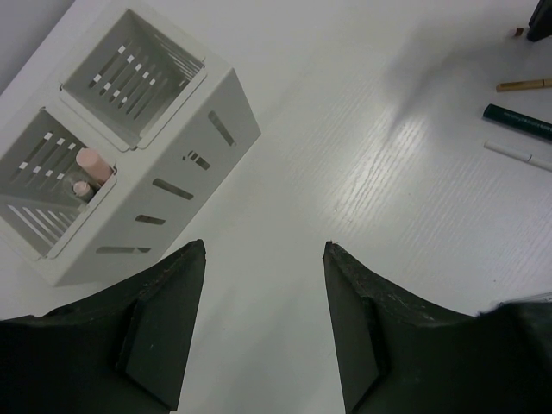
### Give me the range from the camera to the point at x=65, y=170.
11.4 in

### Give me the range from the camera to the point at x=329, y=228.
13.0 in

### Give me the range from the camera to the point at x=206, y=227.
13.5 in

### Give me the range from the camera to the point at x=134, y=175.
8.7 in

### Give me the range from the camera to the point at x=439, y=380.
2.0 in

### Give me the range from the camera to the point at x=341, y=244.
12.9 in

